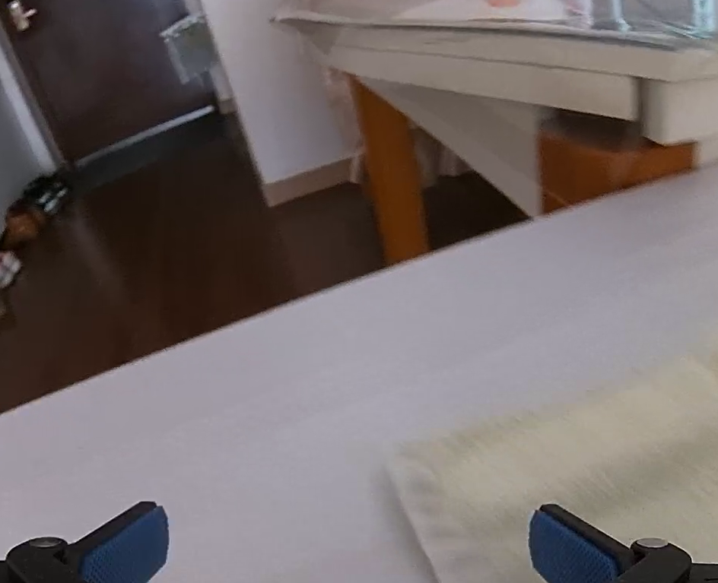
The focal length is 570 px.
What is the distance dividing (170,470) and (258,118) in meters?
1.67

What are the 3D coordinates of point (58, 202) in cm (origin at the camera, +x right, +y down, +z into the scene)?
(-149.8, -49.1, 256.8)

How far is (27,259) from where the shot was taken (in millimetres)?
2194

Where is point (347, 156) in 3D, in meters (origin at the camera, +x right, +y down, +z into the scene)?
(-0.035, -0.452, 1.870)

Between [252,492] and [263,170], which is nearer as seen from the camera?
[252,492]

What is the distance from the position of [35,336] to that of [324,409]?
1.77m

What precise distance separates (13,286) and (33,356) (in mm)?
649

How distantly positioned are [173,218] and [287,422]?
6.519ft

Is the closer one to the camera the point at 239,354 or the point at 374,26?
the point at 239,354

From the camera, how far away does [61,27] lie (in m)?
2.65

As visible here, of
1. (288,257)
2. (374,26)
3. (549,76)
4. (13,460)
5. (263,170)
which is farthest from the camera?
(263,170)

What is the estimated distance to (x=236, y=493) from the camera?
0.20 m

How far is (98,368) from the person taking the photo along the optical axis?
142.9 cm

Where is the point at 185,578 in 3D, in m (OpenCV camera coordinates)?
(-0.061, 0.099, 0.175)

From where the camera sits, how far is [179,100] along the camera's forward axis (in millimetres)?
3013

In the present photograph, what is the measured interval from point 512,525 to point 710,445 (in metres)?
0.08

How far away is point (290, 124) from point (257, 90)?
15.5 centimetres

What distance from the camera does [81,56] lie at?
9.071ft

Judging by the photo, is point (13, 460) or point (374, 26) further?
point (374, 26)

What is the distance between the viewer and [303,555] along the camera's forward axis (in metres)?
0.17

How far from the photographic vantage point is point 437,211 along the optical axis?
5.101ft

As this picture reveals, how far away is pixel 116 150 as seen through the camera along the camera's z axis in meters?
3.02

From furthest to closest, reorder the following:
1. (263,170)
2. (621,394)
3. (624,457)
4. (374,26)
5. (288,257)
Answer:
1. (263,170)
2. (288,257)
3. (374,26)
4. (621,394)
5. (624,457)
